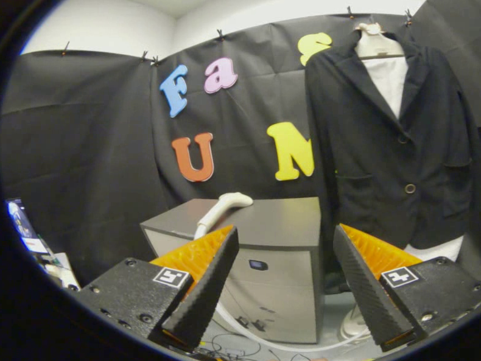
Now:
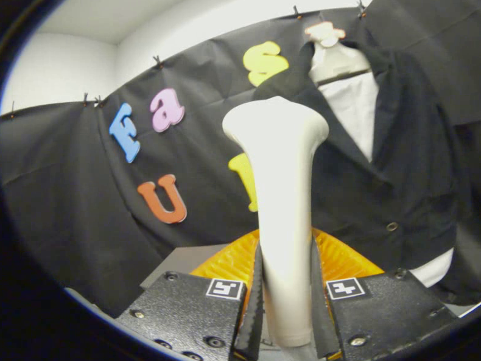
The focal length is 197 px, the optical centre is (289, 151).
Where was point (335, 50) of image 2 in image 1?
[378, 37]
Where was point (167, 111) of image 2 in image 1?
[220, 76]
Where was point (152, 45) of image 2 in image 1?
[212, 24]
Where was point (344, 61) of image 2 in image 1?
[384, 45]
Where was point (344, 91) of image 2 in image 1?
[381, 65]
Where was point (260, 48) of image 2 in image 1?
[314, 37]
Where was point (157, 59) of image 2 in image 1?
[220, 33]
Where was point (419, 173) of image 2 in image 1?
[437, 140]
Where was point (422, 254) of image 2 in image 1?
[434, 231]
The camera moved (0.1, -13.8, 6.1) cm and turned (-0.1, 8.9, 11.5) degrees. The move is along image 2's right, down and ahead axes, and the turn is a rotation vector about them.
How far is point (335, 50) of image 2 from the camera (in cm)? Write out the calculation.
Match in image 1: (378, 37)
Lens distortion: too large to triangulate
Depth by eye ≈ 37.6 cm
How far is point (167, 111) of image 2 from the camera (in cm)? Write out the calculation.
Match in image 1: (220, 76)
Lens distortion: too large to triangulate
Depth by eye ≈ 79.2 cm
